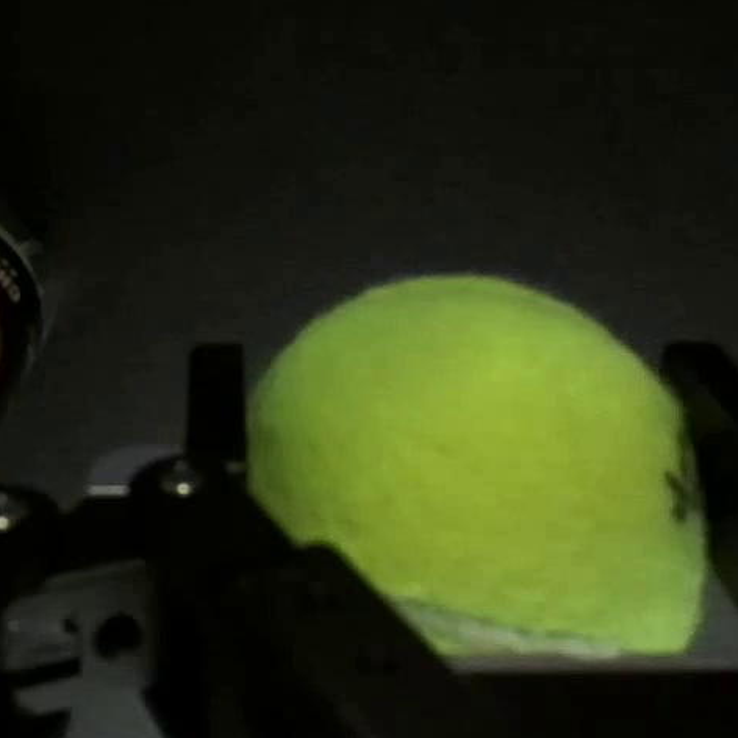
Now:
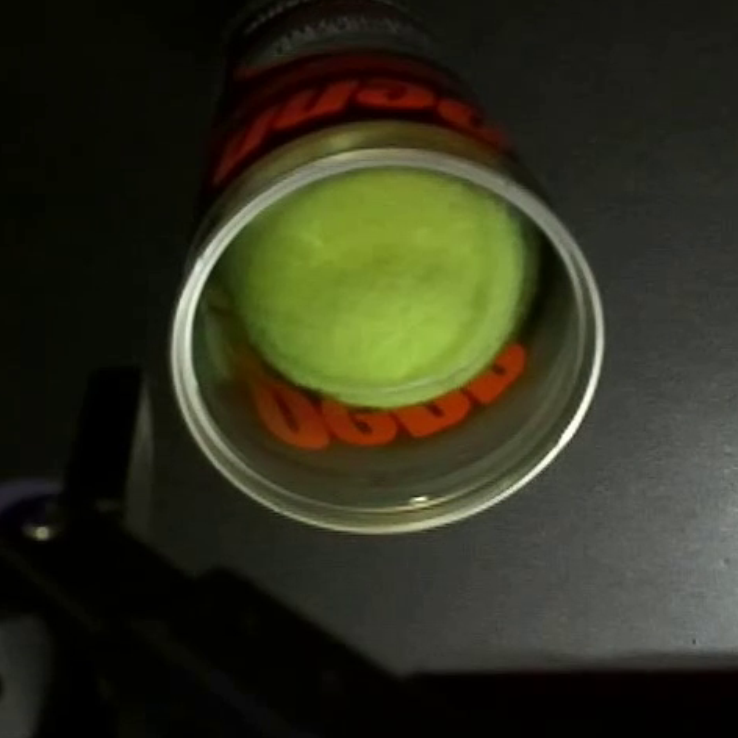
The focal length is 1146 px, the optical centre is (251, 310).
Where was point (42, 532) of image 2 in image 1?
on the gripper
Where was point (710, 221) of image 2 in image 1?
hidden
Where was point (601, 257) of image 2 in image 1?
hidden
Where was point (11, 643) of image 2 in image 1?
on the gripper
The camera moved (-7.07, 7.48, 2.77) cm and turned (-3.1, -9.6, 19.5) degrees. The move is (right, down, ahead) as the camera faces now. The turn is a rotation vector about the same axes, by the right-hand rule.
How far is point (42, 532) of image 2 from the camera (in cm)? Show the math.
In image 1: it moves with the camera, so can't triangulate
Estimated depth ≈ 11.3 cm
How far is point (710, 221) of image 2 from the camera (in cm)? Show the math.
In image 1: hidden, so can't triangulate
Estimated depth ≈ 42.1 cm
